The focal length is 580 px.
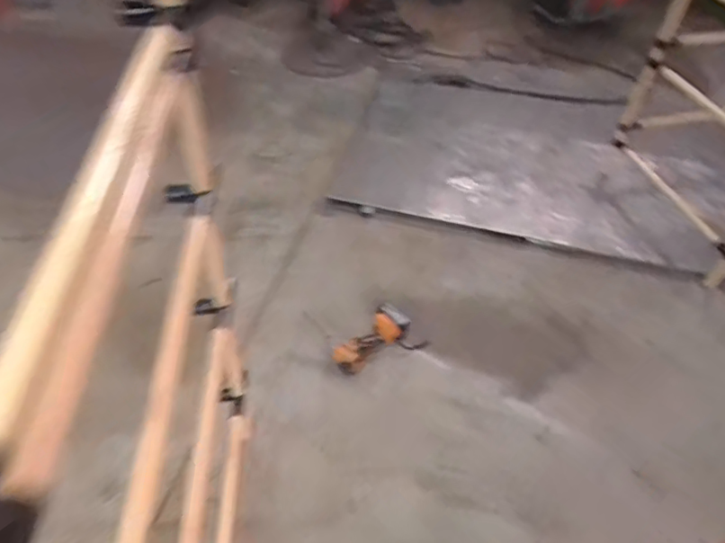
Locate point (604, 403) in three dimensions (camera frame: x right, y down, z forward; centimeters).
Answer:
(72.5, 39.4, 172.1)

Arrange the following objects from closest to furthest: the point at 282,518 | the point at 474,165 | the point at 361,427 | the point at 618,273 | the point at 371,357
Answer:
the point at 282,518 → the point at 361,427 → the point at 371,357 → the point at 618,273 → the point at 474,165

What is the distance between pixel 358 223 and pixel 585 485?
3.832ft

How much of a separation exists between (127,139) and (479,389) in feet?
4.318

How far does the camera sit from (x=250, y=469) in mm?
1493

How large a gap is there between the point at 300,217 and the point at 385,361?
0.696m

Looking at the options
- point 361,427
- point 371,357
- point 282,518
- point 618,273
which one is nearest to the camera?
point 282,518

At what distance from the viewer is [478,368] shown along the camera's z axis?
5.908 ft

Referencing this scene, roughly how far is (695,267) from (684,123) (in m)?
0.674

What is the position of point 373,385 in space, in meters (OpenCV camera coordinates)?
(0.033, 0.330, 1.668)

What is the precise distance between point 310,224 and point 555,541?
1.220 m

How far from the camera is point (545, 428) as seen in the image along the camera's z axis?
1.610 metres

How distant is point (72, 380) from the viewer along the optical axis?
1.394 ft

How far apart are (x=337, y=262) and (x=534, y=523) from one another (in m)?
1.037

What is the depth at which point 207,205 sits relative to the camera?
983 millimetres

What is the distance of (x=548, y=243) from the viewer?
2.155 m

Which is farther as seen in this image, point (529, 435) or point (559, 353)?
point (559, 353)

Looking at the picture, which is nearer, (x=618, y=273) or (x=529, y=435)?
(x=529, y=435)

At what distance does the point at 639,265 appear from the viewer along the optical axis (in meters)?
2.070

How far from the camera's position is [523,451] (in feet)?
5.096

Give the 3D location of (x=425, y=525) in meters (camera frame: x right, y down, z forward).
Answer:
(0.154, 0.625, 1.416)

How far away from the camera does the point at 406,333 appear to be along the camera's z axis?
177.5 cm

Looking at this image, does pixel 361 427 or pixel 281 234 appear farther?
pixel 281 234
